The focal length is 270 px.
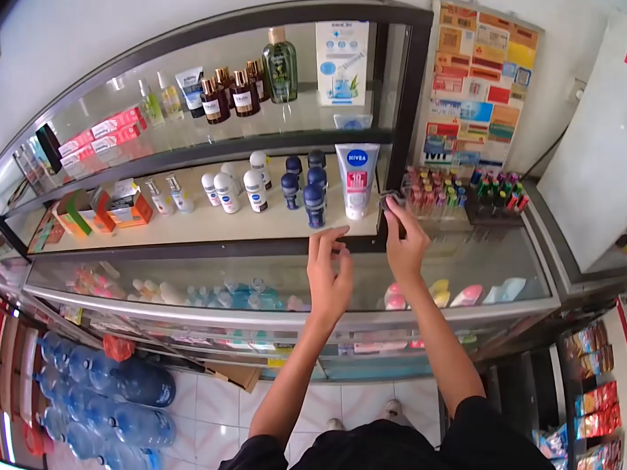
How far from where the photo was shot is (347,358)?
3.489 feet

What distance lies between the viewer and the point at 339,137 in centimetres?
52.9

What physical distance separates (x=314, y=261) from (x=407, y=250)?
0.153m

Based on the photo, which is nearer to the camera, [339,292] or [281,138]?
[339,292]

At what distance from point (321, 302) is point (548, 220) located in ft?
2.291

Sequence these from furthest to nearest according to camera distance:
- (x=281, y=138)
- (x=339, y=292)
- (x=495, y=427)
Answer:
(x=495, y=427) → (x=281, y=138) → (x=339, y=292)

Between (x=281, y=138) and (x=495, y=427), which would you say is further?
(x=495, y=427)

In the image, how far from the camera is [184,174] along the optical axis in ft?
2.473

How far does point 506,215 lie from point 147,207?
927mm

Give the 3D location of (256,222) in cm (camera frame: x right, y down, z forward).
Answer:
(-12.8, -2.8, 60.7)

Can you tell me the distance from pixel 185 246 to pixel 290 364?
435 millimetres

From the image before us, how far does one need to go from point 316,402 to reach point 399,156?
1229 mm

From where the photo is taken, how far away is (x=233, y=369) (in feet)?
3.787

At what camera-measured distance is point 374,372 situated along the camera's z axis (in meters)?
1.170

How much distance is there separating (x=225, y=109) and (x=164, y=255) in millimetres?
465

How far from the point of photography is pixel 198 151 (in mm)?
554

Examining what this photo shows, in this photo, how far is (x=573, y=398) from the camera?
36.1cm

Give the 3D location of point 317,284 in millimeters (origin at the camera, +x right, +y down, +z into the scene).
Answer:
(6, 71, 388)

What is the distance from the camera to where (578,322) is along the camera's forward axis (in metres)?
0.827

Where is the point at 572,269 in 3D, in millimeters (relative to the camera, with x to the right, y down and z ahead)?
(671, 79, 470)

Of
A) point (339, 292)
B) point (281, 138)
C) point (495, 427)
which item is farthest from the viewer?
point (495, 427)

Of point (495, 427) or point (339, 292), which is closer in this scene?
point (339, 292)

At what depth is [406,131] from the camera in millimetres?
592
